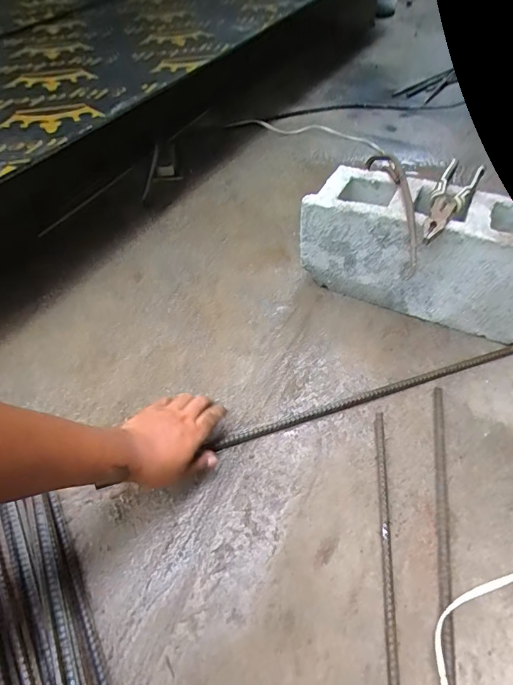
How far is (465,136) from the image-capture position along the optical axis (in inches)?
46.30

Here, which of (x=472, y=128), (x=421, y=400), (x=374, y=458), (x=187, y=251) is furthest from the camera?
(x=472, y=128)

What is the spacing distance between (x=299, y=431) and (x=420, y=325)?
309 millimetres

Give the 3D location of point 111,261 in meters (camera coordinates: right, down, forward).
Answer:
(-0.294, -0.165, 0.854)

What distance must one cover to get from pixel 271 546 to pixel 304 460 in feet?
0.391

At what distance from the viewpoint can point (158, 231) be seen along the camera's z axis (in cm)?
89.9

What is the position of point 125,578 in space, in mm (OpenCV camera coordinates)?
(-152, 274, 487)

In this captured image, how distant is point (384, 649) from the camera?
43.8 cm

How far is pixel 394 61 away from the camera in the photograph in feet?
4.847

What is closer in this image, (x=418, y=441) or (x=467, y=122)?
(x=418, y=441)

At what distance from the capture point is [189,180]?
105.6cm

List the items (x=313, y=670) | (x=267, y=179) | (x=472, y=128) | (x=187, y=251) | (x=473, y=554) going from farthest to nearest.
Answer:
(x=472, y=128) > (x=267, y=179) > (x=187, y=251) > (x=473, y=554) > (x=313, y=670)

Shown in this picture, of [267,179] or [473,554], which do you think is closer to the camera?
[473,554]

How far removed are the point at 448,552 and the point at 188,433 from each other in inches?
13.41

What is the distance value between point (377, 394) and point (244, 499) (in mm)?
253

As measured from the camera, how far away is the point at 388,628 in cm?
44.8

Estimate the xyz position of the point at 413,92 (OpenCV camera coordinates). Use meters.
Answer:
(0.509, -0.809, 1.358)

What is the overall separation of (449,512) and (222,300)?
489mm

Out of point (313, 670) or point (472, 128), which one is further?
point (472, 128)

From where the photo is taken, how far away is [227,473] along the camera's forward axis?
1.858 feet

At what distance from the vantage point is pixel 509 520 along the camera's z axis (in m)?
0.524

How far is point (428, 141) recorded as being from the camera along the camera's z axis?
1.160 metres

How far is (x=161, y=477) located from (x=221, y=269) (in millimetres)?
463
